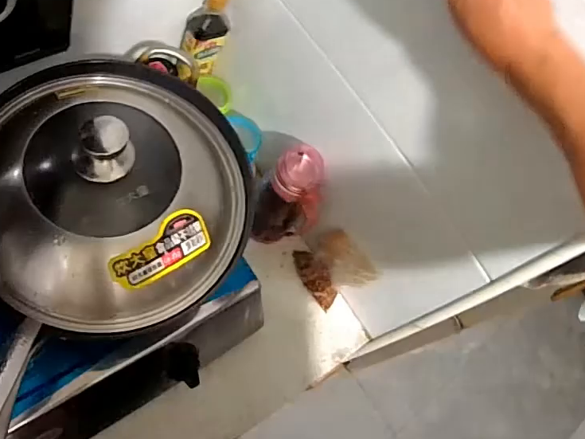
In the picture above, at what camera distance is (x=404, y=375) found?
1.58 metres

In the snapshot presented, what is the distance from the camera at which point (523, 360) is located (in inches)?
67.91

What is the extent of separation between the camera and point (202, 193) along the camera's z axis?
52.2 cm

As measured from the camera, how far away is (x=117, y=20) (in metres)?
0.64

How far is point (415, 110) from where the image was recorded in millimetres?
541
